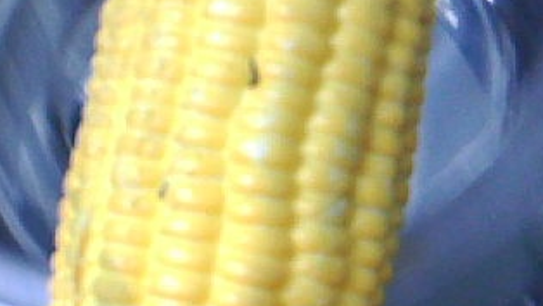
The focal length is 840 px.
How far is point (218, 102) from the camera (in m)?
0.097
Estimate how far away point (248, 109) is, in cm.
9.6
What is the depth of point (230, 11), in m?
0.097
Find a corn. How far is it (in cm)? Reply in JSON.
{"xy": [230, 210], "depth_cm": 9.6}
